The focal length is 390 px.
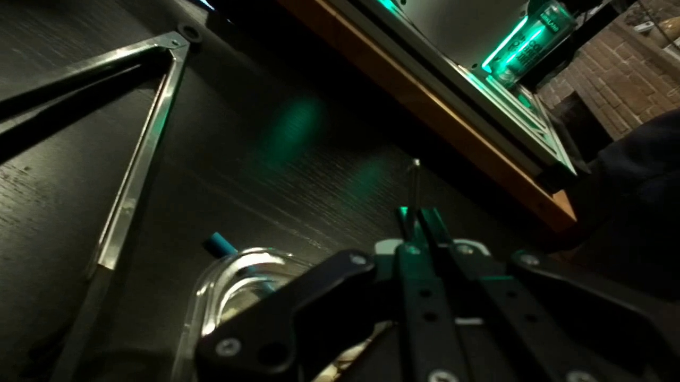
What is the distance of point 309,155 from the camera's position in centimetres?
34.5

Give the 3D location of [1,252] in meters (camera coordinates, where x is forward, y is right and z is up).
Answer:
(0.170, -0.149, -0.026)

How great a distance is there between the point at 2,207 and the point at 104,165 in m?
0.053

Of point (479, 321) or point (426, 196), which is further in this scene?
point (426, 196)

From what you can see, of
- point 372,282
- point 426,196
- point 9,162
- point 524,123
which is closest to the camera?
point 372,282

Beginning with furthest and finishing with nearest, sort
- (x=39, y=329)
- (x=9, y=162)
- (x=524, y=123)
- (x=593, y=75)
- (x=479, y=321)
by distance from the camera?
(x=593, y=75) > (x=524, y=123) > (x=9, y=162) > (x=39, y=329) > (x=479, y=321)

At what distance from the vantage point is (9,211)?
0.595 ft

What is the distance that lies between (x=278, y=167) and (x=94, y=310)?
18.0 centimetres

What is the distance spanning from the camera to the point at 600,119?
109.45 inches

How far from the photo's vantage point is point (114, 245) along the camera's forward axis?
6.79 inches

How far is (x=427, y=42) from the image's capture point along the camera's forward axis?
457 millimetres

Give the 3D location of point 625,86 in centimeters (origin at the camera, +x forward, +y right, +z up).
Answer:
(275.7, 199.3, 75.4)

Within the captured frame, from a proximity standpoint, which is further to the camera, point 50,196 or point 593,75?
point 593,75

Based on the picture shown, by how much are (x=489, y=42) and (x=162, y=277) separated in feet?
1.471

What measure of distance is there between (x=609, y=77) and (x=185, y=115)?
11.456 ft

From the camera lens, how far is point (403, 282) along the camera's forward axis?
104mm

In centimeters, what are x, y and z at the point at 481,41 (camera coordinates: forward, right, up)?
(47.2, 16.8, 18.4)

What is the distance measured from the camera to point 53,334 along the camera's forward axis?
163 mm

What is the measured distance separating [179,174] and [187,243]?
0.051m

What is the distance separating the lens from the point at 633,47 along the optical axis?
2.901 meters

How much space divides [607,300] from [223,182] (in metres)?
0.228

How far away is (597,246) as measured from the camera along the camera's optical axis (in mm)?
1158

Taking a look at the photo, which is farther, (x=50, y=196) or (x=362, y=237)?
(x=362, y=237)
